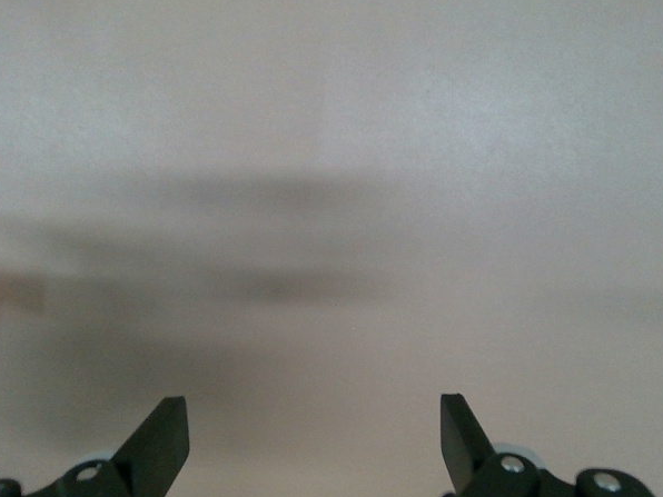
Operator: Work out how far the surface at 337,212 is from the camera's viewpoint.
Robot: Its depth is about 16.2 inches.
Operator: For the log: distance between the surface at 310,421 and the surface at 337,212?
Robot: They're about 9.0 inches apart.
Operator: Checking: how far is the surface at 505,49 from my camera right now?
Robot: 14.2 inches or so.
